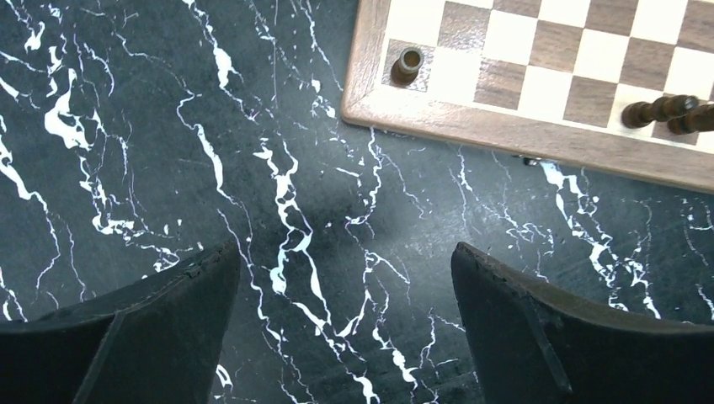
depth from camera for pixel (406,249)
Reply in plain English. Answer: Pixel (406,249) sits 27.3 cm from the camera.
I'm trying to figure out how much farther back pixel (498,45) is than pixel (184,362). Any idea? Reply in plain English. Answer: The distance from the camera to pixel (498,45) exceeds that to pixel (184,362) by 13.4 cm.
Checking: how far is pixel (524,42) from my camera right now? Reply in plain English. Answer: The distance from the camera to pixel (524,42) comes out to 23.4 cm.
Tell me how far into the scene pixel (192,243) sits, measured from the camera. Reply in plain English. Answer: Pixel (192,243) lies at roughly 27.3 cm from the camera.
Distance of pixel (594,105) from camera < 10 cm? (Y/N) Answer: N
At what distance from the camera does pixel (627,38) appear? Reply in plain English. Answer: Relative to the camera, pixel (627,38) sits at a depth of 23.3 cm.
